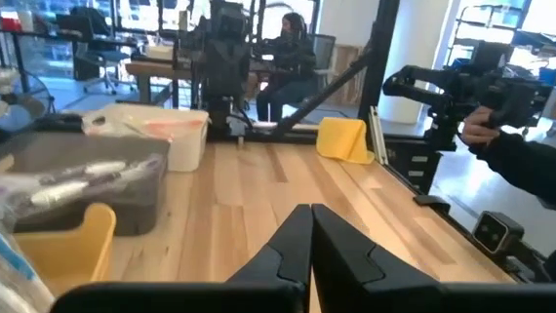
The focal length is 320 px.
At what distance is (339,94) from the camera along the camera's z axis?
0.77 meters

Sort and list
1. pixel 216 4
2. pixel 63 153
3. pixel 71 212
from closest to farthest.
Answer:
pixel 71 212 < pixel 63 153 < pixel 216 4

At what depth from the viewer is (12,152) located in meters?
0.41

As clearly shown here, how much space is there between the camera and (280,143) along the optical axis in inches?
30.33

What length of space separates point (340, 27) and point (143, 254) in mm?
4421

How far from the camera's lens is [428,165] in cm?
84.9

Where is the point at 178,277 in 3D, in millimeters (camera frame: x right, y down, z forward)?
(-104, 126, 329)

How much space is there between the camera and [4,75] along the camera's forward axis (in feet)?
9.26

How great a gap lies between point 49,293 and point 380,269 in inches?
11.34

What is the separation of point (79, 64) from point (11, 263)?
14.244 ft

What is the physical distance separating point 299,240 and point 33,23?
4.79 meters

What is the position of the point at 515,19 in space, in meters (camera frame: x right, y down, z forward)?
(3.225, -1.867, 4.196)

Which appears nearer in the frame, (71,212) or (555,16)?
(71,212)

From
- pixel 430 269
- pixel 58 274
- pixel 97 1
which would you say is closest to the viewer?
pixel 58 274

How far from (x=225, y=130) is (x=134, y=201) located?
1.299ft

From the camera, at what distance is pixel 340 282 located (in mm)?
70

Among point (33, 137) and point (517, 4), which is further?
point (517, 4)

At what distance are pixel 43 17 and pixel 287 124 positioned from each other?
426.8cm

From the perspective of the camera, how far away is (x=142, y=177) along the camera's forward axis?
421mm

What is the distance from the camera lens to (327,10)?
13.824 feet

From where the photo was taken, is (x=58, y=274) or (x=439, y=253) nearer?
(x=58, y=274)

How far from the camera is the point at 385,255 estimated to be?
68mm

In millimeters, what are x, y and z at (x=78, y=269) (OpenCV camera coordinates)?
(-192, 109, 304)
